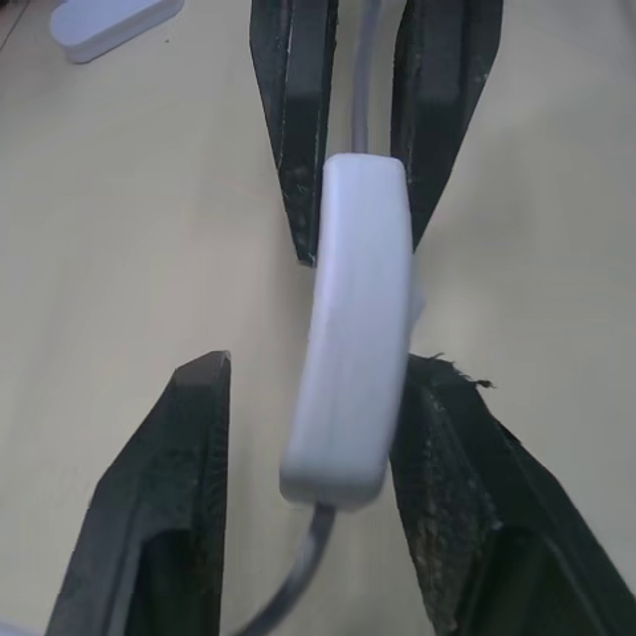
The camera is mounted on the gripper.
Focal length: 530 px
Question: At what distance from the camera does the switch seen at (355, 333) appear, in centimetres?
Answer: around 7.2 centimetres

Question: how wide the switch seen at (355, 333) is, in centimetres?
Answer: around 1.3 centimetres

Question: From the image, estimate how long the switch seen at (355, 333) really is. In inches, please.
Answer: around 2.1 inches

